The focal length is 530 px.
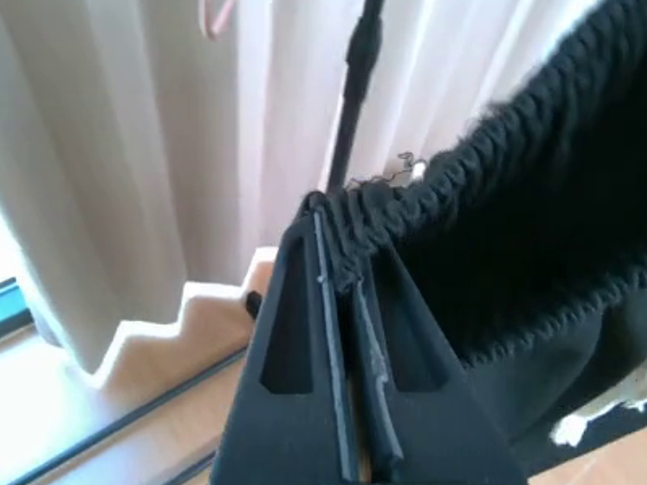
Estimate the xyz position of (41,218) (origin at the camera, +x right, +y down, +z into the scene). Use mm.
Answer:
(-412, -36, 750)

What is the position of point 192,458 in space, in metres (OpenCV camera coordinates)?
(-0.257, 0.423, 1.008)

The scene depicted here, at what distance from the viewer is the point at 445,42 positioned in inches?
43.61

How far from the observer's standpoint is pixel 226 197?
98.1 centimetres

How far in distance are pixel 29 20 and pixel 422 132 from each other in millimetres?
945

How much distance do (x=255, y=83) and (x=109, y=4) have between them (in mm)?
240

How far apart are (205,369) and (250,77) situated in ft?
2.099

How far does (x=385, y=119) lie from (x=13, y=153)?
726 mm

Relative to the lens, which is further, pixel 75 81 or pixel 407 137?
pixel 407 137

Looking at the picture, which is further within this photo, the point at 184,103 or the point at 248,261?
the point at 248,261

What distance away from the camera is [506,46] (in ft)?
4.354

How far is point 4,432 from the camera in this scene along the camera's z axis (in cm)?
98.7

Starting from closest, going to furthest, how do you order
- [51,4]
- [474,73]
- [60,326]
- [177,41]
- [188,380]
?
1. [51,4]
2. [177,41]
3. [60,326]
4. [188,380]
5. [474,73]

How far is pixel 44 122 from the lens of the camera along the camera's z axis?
708 millimetres

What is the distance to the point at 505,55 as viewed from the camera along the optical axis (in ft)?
4.431

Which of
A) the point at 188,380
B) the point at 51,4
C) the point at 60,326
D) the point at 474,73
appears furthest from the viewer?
the point at 474,73

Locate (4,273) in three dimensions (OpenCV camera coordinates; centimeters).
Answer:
(-70.3, 6.8, 112.0)

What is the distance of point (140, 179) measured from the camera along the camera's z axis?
0.817 m

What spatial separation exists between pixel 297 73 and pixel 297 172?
9.46 inches

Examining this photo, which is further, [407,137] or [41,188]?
[407,137]

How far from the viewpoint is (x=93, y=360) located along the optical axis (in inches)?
41.61

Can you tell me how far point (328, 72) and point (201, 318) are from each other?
61.9cm

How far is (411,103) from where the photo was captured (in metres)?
1.161
